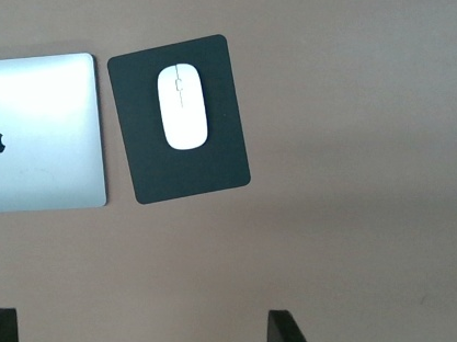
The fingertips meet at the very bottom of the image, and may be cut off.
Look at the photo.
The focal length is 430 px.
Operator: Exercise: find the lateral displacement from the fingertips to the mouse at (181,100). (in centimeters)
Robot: 2.6 cm right
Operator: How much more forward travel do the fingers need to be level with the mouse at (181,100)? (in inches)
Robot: About 16.0 in
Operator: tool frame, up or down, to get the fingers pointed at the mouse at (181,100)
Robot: Up
